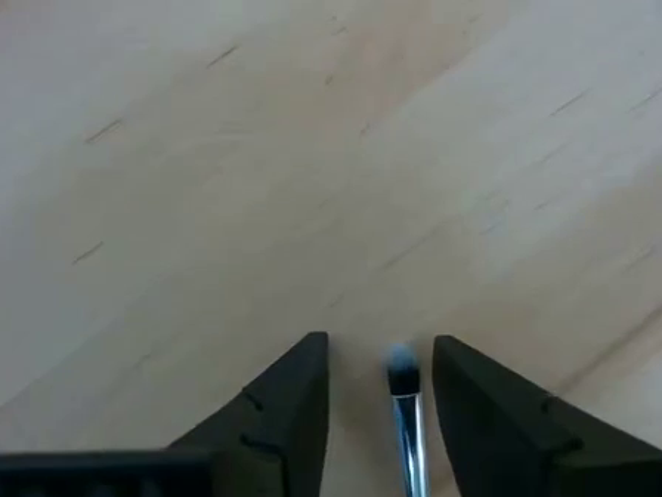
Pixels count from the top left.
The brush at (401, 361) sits 0.4 centimeters from the gripper's fingertips.
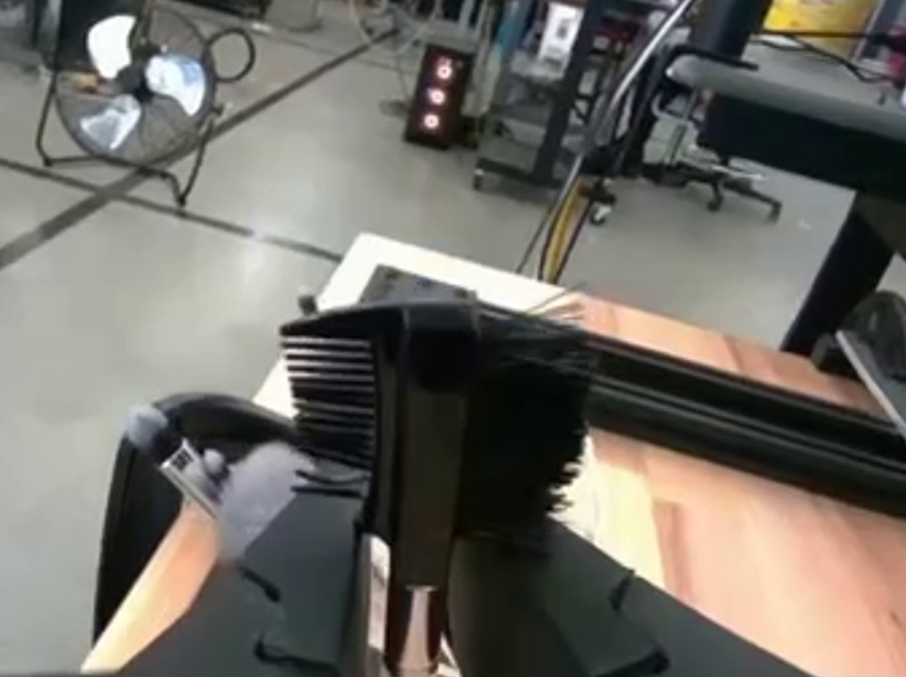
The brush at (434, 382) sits 3.0 centimeters from the gripper's fingertips.
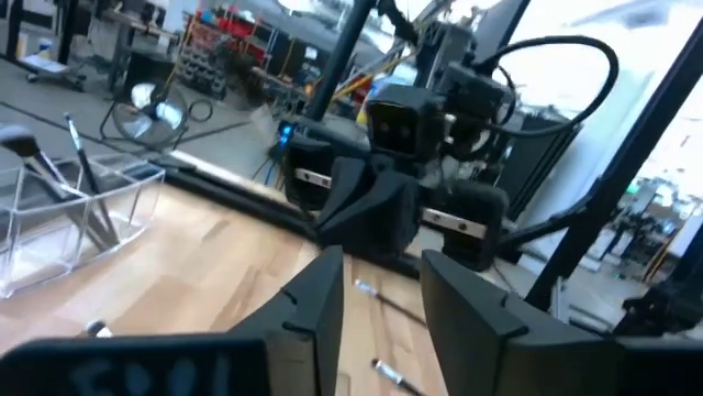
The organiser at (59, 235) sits 35.1 centimeters from the gripper's fingertips.
